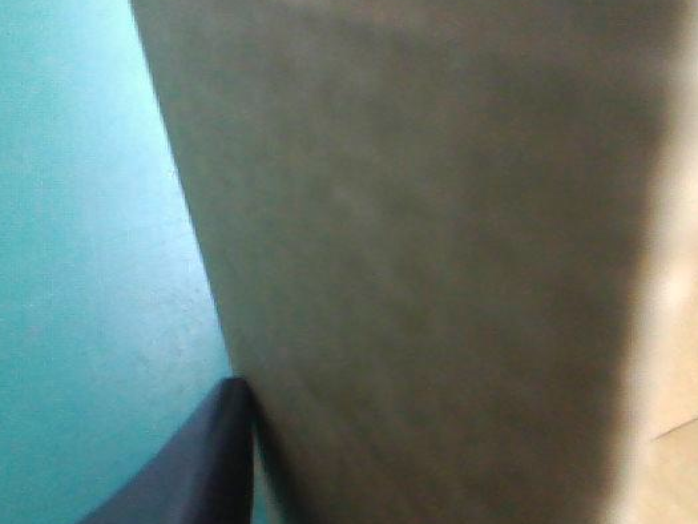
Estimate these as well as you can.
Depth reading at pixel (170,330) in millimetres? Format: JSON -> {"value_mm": 292}
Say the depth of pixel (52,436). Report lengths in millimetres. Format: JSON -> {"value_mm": 275}
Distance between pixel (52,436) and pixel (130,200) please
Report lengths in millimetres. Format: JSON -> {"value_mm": 107}
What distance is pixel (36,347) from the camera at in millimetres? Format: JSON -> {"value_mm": 280}
